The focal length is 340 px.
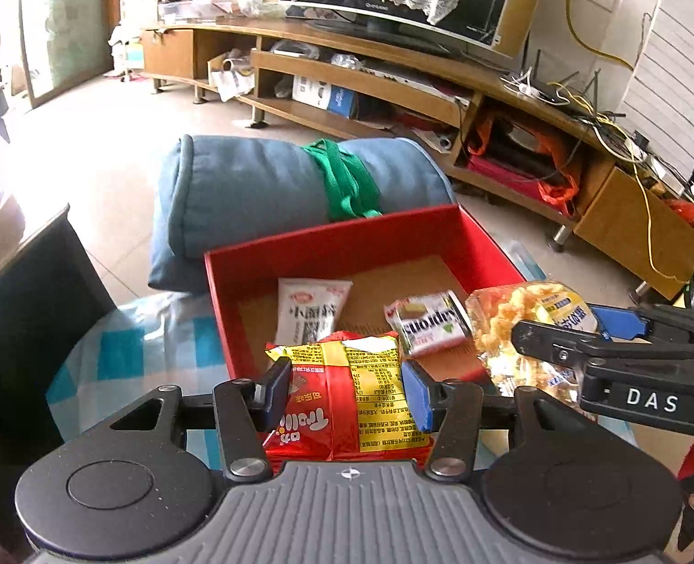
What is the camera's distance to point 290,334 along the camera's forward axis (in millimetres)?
293

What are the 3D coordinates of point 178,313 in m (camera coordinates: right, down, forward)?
(-0.168, 0.031, 0.310)

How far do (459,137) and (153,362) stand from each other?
865 mm

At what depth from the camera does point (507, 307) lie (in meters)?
0.18

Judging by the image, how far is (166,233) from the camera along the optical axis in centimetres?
27.5

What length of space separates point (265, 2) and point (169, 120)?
613mm

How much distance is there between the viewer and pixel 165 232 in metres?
0.30

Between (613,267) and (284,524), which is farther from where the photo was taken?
(613,267)

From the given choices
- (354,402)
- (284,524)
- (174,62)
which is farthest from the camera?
(174,62)

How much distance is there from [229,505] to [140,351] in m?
0.30

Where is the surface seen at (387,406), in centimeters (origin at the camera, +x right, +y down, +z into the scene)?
(1.6, 5.0, 13.0)

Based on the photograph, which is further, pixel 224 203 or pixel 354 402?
pixel 224 203

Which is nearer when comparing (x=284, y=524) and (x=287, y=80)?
(x=284, y=524)

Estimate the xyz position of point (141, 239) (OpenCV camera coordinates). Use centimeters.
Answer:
(-51.1, -10.7, 73.3)

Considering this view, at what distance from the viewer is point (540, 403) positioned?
8.1cm

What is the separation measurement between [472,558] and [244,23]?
1320mm

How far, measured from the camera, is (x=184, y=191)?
28.6 cm

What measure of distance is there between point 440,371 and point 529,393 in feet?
0.75

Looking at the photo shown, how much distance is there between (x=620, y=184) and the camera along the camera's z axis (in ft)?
2.06

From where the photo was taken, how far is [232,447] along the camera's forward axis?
0.07m

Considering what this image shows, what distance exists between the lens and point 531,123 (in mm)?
748

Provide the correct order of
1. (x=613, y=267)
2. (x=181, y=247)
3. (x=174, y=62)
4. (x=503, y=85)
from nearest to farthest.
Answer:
(x=181, y=247)
(x=503, y=85)
(x=613, y=267)
(x=174, y=62)

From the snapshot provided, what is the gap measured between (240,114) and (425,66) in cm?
78.2
